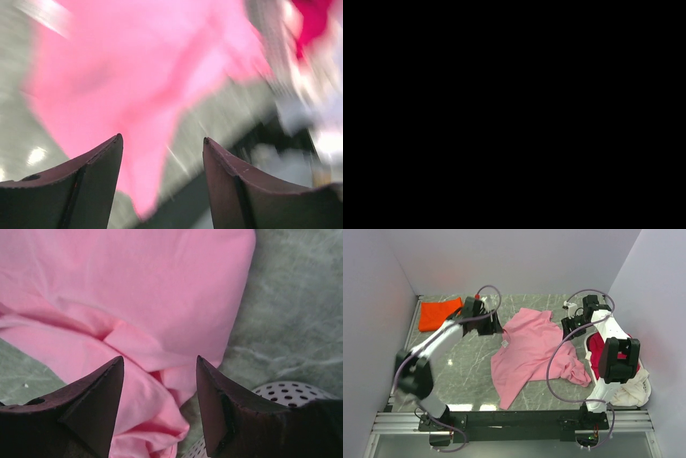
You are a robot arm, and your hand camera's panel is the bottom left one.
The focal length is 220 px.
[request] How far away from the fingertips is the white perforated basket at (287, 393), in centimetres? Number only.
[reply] 12.5
